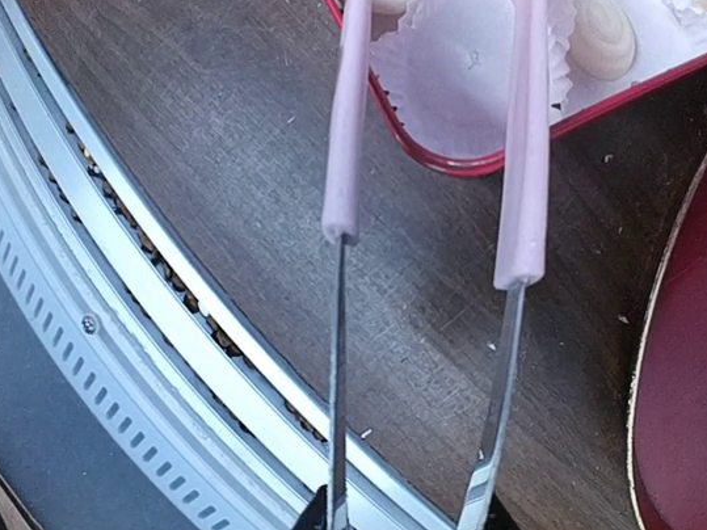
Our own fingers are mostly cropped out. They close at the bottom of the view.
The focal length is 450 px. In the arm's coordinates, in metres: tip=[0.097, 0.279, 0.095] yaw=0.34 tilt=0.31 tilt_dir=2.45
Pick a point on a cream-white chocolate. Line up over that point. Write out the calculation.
Cream-white chocolate: pixel (602, 42)
Going straight down, the gripper lands at: (438, 368)
Offset right in the picture ≈ 0.061 m
Offset up in the picture ≈ 0.124 m
Picture right, in the arm's axes = (cos(yaw), sin(yaw)) = (cos(0.34), sin(0.34)) = (0.943, 0.333)
Picture up, in the arm's axes = (-sin(yaw), cos(yaw)) = (-0.333, 0.943)
Move = offset right × picture right + offset up × picture up = 0.061 × (0.943, 0.333) + 0.124 × (-0.333, 0.943) = (0.016, 0.137) m
New position = tip + move = (0.097, 0.279) + (0.016, 0.137) = (0.113, 0.416) m
Distance to move = √(0.016² + 0.137²) = 0.138 m
Lined up before the move (within 0.02 m)? 0.138 ≥ 0.02, so no
